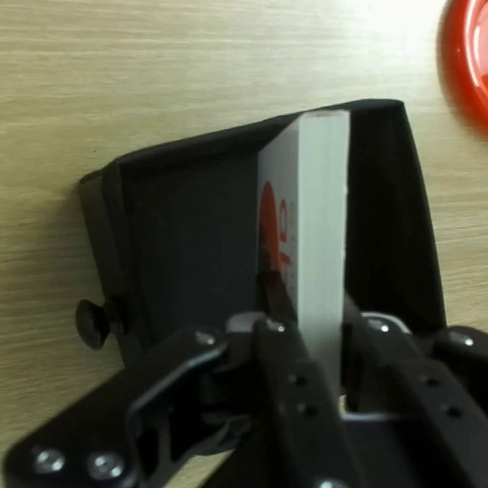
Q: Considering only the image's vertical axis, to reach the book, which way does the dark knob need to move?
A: up
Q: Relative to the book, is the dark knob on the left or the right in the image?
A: left
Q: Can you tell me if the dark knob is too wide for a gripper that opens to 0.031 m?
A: no
